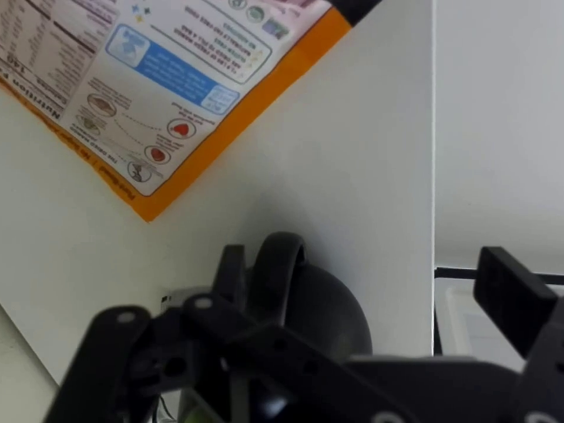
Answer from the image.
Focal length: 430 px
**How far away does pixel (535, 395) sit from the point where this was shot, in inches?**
2.9 inches

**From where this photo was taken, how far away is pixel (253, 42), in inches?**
7.6 inches

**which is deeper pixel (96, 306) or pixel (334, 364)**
pixel (96, 306)

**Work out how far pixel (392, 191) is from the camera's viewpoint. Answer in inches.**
9.7 inches

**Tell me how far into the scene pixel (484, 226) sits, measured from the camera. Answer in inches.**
23.1 inches

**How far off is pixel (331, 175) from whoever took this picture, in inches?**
9.7 inches

